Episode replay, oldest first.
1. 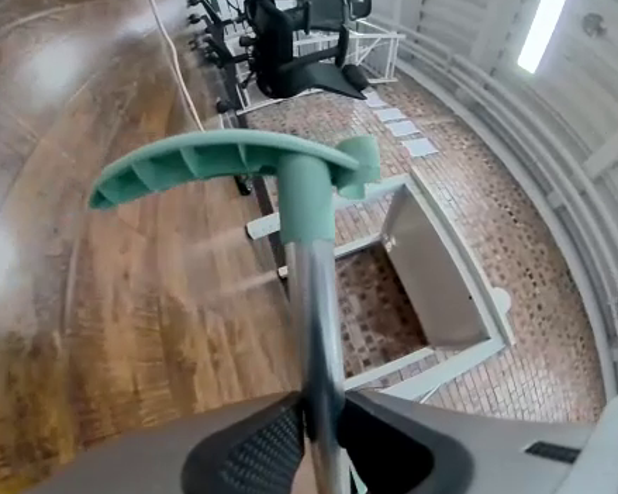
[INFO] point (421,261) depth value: 917 millimetres
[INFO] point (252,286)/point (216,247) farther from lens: point (252,286)
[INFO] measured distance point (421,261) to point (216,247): 872 millimetres
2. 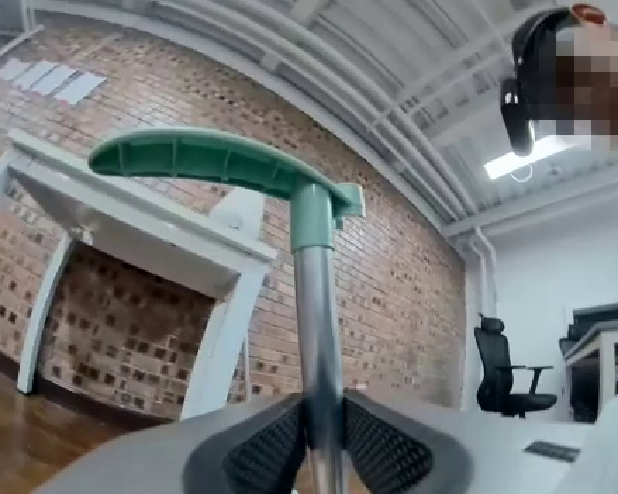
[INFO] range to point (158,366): 682 millimetres
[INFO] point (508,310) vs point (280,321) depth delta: 780 millimetres
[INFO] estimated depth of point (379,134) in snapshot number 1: 1794 millimetres
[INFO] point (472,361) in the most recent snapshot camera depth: 1989 millimetres
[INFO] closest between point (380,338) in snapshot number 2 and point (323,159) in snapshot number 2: point (380,338) in snapshot number 2
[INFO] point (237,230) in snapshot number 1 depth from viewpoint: 652 millimetres
